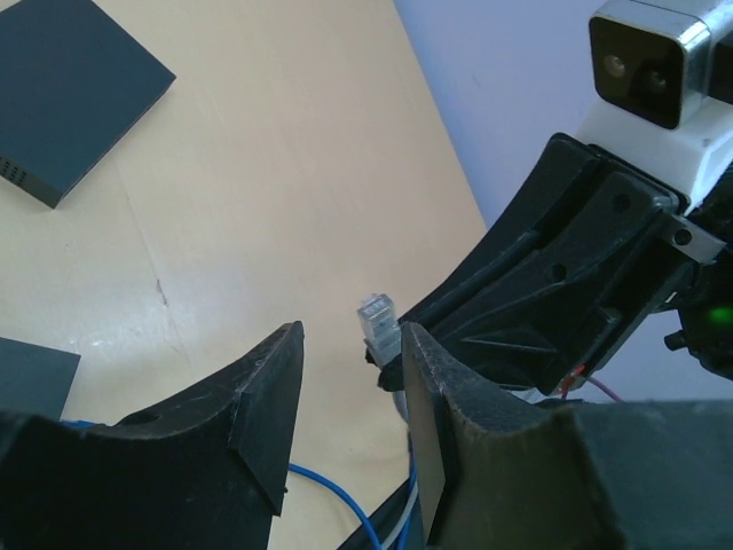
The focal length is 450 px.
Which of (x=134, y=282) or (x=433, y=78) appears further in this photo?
(x=433, y=78)

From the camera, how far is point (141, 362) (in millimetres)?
317

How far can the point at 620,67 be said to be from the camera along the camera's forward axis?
0.542 ft

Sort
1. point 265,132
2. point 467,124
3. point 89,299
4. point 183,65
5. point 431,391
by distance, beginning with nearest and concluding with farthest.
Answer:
point 431,391 < point 89,299 < point 183,65 < point 265,132 < point 467,124

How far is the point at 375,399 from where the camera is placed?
47.2 cm

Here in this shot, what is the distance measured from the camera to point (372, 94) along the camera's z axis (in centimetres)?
66.3

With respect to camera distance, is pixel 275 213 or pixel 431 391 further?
pixel 275 213

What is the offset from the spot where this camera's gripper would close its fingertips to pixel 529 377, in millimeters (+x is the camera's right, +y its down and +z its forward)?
(79, 28, 54)

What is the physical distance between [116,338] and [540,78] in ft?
2.333

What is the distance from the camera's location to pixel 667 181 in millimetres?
171

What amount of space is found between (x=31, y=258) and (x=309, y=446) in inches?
10.08

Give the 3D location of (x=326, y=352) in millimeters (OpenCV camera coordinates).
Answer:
(-42, 70, 445)

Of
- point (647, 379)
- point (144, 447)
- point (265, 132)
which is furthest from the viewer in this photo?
point (647, 379)

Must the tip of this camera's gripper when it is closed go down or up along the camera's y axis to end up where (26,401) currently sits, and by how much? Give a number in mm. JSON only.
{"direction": "down", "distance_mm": 50}

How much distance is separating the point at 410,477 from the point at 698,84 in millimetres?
426

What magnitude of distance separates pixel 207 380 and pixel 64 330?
0.255 m

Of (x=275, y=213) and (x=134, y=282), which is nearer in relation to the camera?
(x=134, y=282)

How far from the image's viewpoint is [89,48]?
0.337 meters

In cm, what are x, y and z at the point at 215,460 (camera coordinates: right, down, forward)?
(-2.2, 2.6, 6.4)

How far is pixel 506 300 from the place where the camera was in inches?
6.87

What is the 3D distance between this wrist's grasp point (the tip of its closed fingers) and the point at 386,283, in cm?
39.8

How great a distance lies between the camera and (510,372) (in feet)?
0.662

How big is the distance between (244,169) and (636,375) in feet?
2.167

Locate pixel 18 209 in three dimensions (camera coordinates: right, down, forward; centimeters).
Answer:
(-23.1, -4.8, 29.1)

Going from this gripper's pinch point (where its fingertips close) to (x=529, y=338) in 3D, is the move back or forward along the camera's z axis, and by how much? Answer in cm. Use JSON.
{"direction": "forward", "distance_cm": 4.4}

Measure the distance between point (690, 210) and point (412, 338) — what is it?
128 millimetres

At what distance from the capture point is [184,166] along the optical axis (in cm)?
39.3
